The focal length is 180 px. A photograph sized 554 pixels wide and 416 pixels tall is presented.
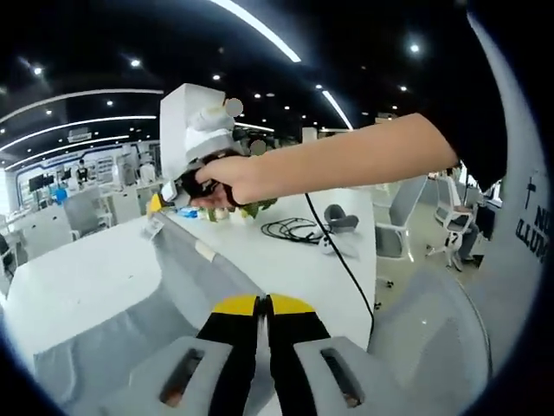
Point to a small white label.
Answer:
[153, 227]

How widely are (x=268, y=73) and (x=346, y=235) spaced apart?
362.5 cm

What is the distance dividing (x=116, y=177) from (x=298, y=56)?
12.384 feet

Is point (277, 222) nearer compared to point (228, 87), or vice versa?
point (277, 222)

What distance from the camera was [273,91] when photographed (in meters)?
3.705

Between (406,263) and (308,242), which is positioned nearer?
(308,242)

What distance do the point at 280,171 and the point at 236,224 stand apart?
684mm

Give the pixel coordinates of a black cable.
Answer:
(345, 266)

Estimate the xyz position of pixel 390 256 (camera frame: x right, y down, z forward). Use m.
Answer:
(0.819, 0.307, 1.027)

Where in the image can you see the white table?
(286, 261)

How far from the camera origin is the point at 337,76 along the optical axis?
2.864m

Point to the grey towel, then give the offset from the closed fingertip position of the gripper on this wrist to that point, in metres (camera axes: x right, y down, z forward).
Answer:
(143, 334), offset (-0.246, 0.190, 0.107)

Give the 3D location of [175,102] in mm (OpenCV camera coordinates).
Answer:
(-1902, -2160, 2837)

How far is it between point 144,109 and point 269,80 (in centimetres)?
339.5

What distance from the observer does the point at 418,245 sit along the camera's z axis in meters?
2.031

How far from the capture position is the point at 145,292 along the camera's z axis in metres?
0.353

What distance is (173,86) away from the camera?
282.4 cm

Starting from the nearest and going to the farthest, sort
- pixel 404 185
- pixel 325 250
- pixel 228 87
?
pixel 325 250 → pixel 404 185 → pixel 228 87

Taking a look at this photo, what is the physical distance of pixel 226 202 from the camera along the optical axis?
0.249m

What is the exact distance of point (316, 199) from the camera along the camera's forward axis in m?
1.265

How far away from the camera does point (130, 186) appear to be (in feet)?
7.078
